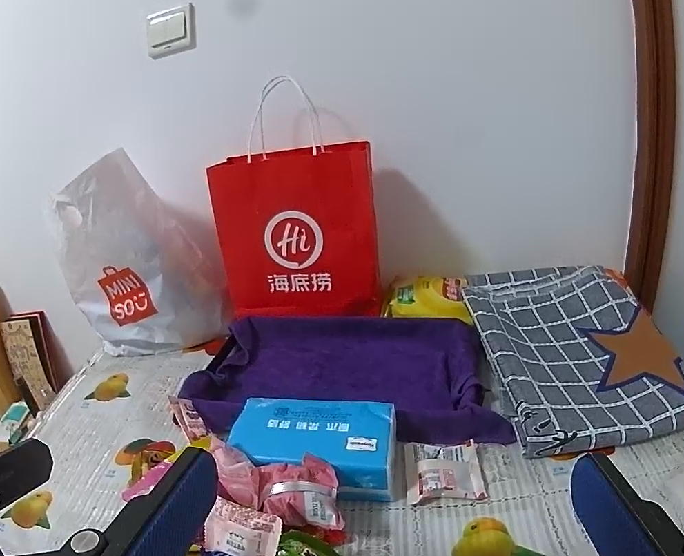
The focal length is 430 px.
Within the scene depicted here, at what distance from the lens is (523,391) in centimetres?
40.3

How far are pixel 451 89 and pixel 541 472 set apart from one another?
0.55m

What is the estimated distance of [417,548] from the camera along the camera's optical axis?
0.30 m

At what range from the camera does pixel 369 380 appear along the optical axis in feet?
1.71

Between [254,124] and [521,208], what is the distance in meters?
0.46

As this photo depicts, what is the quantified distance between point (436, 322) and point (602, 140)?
428mm

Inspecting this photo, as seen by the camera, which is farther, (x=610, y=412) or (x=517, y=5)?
(x=517, y=5)

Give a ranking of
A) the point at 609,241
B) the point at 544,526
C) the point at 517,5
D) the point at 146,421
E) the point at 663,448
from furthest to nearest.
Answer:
the point at 609,241, the point at 517,5, the point at 146,421, the point at 663,448, the point at 544,526

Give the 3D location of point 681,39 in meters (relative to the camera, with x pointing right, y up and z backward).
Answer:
(0.514, 0.413, -0.435)

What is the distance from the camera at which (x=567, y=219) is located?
653mm

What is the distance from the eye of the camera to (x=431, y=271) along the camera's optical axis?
712 mm

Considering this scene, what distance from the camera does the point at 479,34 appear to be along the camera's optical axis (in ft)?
1.85

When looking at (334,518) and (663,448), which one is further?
(663,448)

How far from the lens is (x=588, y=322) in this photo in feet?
1.73

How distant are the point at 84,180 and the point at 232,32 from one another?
1.079ft

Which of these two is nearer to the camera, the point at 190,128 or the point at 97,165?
the point at 97,165

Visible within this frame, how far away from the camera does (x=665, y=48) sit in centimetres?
46.8

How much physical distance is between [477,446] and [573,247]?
451 millimetres

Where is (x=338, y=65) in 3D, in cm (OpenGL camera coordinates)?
(-1.4, 33.4, -60.9)

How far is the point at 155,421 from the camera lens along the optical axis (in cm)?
48.4

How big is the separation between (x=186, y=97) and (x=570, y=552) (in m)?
0.80

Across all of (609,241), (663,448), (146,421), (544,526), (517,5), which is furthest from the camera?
(609,241)

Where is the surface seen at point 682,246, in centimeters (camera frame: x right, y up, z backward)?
(54.5, 7.0, -52.6)
